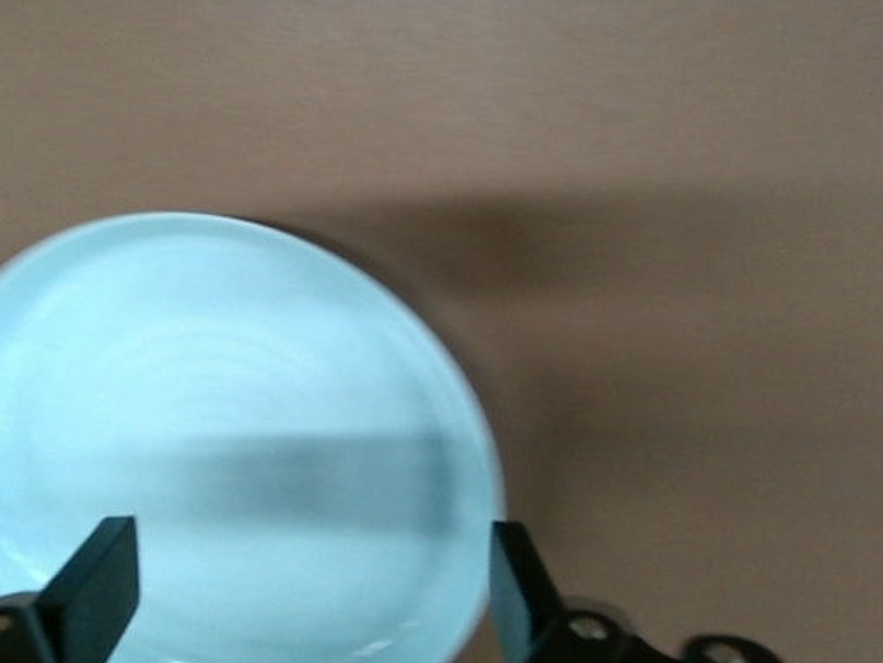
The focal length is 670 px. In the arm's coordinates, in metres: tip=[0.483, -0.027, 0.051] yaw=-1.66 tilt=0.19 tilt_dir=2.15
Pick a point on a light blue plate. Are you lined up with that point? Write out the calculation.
Light blue plate: at (196, 374)
Going straight down, the gripper lands at: (353, 448)
Offset right in the picture ≈ -0.051 m
Offset up in the picture ≈ 0.023 m
Picture right, in the arm's axes = (cos(yaw), sin(yaw)) = (cos(-1.66), sin(-1.66)) = (-0.089, -0.996)
Picture up, in the arm's axes = (-sin(yaw), cos(yaw)) = (0.996, -0.089)
Move = offset right · picture right + offset up · picture up = -0.051 · (-0.089, -0.996) + 0.023 · (0.996, -0.089) = (0.027, 0.049) m
Target = tip + move = (0.483, -0.027) + (0.027, 0.049) = (0.510, 0.022) m
Distance to move = √(0.027² + 0.049²) = 0.056 m
Lined up (within 0.02 m)? 0.056 ≥ 0.02, so no
